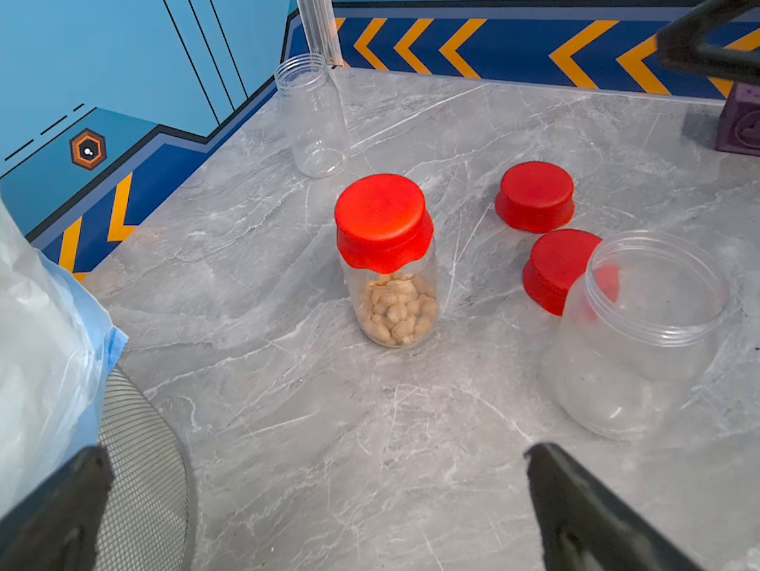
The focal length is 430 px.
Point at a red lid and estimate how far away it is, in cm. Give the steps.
Position in the image: (384, 227)
Edge pixels: (367, 177), (396, 270)
Size in the image = √((396 − 367)² + (270 − 177)²) = 97 px
True size ≈ 7.0 cm
Distance from the camera = focal length × true size ÷ size in the image = 430 × 7.0 ÷ 97 = 31.0 cm
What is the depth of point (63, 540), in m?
0.08
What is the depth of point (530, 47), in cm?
63.3
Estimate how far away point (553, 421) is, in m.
0.31
